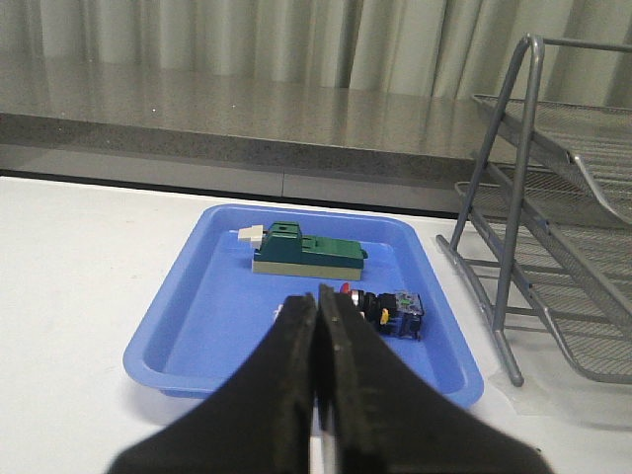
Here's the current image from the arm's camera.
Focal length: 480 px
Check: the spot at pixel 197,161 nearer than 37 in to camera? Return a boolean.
true
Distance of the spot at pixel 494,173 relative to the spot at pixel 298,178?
about 11.9 in
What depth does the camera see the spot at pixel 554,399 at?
about 15.6 in
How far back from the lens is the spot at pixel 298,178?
about 28.3 in
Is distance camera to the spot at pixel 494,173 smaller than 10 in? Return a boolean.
false
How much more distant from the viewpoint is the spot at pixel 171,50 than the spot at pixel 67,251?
about 28.2 in
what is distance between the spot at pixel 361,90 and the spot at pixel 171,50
about 19.8 in
